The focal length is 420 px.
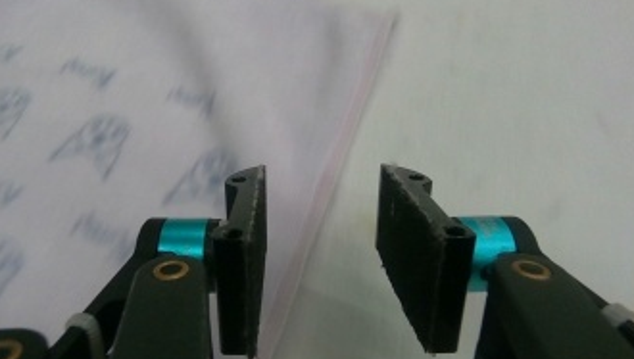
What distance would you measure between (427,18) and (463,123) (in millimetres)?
58

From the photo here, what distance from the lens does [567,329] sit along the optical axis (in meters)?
0.058

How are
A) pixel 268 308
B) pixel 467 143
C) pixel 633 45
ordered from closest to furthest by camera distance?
1. pixel 268 308
2. pixel 467 143
3. pixel 633 45

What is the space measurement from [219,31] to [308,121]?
6.8 cm

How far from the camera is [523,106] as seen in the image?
15.5 cm

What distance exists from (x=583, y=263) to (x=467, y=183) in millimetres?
38

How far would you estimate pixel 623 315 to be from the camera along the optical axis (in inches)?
2.55

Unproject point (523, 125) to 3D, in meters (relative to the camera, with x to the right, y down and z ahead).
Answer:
(0.071, -0.018, 0.150)

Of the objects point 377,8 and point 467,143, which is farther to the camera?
point 377,8

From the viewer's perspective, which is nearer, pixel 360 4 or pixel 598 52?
pixel 598 52

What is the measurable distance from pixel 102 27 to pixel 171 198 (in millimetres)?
109

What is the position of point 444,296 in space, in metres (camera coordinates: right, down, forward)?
(0.022, 0.020, 0.075)

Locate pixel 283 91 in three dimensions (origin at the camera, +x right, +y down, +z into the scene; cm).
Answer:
(-1.3, -3.5, 16.4)

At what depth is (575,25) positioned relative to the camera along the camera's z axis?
0.578 ft

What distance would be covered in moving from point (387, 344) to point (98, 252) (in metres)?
0.094

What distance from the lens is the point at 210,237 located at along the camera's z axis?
0.078 meters

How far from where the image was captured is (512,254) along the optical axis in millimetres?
75

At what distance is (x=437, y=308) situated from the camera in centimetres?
7.5

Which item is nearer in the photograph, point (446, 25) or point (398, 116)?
point (398, 116)

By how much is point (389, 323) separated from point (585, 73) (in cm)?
12.0

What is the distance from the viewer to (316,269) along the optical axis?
0.410 feet

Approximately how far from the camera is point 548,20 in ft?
0.586

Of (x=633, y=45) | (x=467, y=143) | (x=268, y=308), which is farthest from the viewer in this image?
(x=633, y=45)
